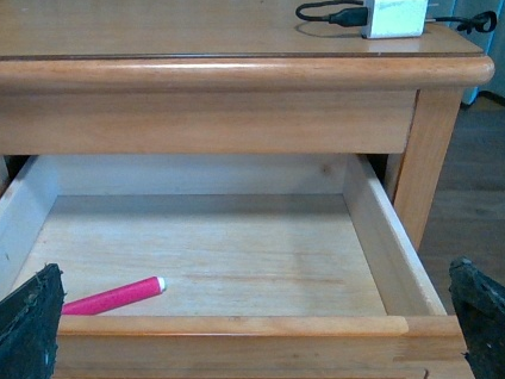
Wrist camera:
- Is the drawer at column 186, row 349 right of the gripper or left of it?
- Left, judging by the image.
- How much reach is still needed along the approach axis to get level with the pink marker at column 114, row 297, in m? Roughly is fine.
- About 0.22 meters along the axis.
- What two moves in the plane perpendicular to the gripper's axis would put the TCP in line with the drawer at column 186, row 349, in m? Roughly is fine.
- Go 0.02 meters left and 0.15 meters down.
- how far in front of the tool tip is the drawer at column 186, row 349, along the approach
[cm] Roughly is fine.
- 11 centimeters or so.
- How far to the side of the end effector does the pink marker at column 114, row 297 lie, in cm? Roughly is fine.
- It comes to 9 centimeters left.
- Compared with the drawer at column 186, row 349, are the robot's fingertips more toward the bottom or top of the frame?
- The robot's fingertips are closer to the top edge than the drawer at column 186, row 349.
